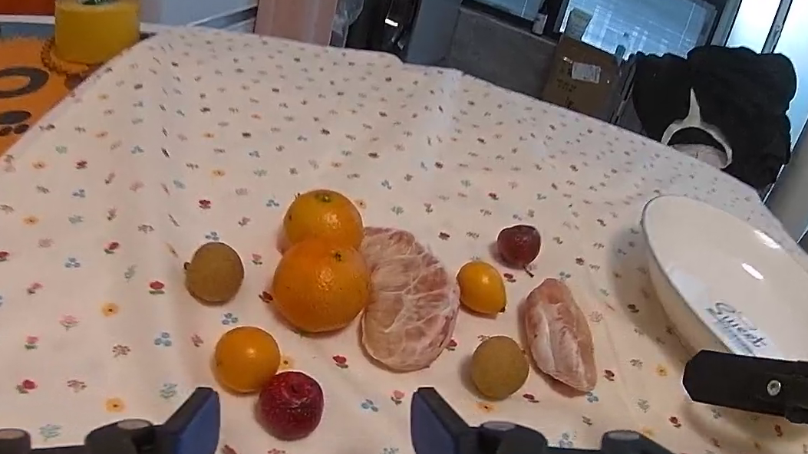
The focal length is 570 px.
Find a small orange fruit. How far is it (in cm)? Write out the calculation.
Pixel: (321, 283)
Endpoints: (275, 274), (367, 301)
Size in the image = sqrt((367 - 275)**2 + (301 - 274)**2) = 96 px
Physical size ~ 4.1 cm
Depth = focal length * physical size / size in the image = 570 * 4.1 / 96 = 24.3 cm
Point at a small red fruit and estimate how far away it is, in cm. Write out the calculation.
Pixel: (291, 397)
Endpoints: (290, 371), (290, 440)
Size in the image = 440 - 371 = 69 px
Physical size ~ 2.6 cm
Depth = focal length * physical size / size in the image = 570 * 2.6 / 69 = 21.5 cm
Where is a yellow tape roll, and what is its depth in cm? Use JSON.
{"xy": [95, 24], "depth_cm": 43.1}
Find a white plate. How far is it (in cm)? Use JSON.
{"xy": [730, 290], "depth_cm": 34.1}
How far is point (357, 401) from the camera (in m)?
0.226
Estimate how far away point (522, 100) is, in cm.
55.8
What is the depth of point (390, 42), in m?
1.945
